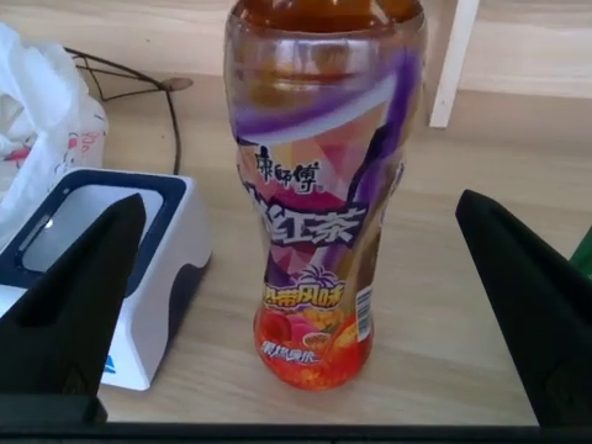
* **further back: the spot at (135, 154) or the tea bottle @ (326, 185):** the spot at (135, 154)
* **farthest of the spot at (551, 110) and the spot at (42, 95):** the spot at (551, 110)
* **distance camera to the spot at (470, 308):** 0.262 metres
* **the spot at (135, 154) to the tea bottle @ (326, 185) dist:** 0.356 metres
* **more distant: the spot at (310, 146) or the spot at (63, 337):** the spot at (310, 146)
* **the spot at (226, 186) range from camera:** 0.368 metres
